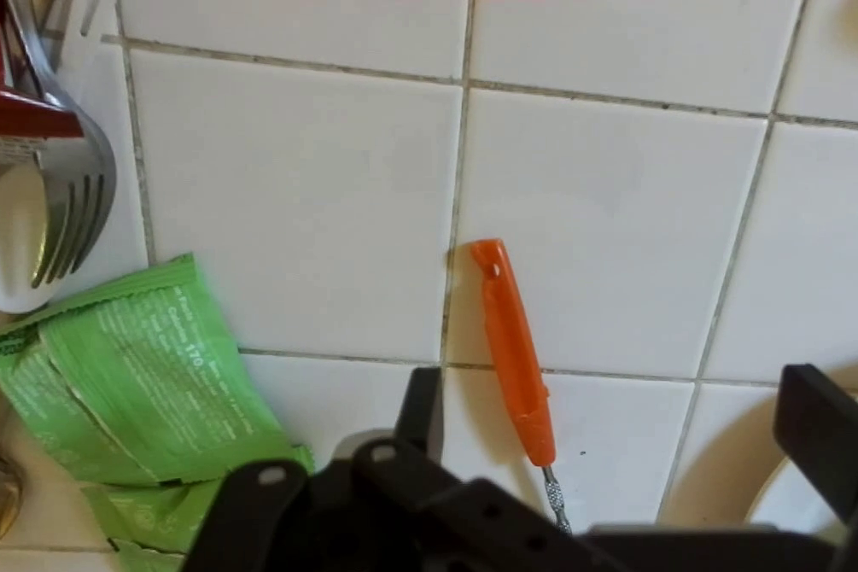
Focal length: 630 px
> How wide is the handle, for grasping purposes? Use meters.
0.018
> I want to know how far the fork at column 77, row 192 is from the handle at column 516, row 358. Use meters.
0.166
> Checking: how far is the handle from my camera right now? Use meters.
0.249
